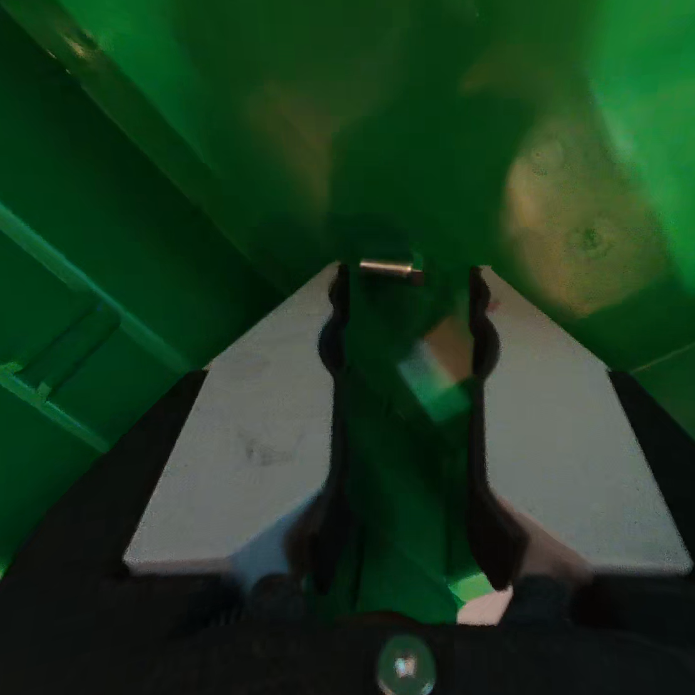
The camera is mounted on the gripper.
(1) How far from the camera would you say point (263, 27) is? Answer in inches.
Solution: 4.9 inches
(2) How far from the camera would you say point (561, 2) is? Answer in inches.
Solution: 4.3 inches
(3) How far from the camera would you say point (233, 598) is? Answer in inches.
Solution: 2.8 inches
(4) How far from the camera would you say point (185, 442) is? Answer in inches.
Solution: 3.3 inches
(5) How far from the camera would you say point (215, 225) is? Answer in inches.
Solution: 6.3 inches
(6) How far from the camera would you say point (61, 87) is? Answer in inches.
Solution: 5.3 inches
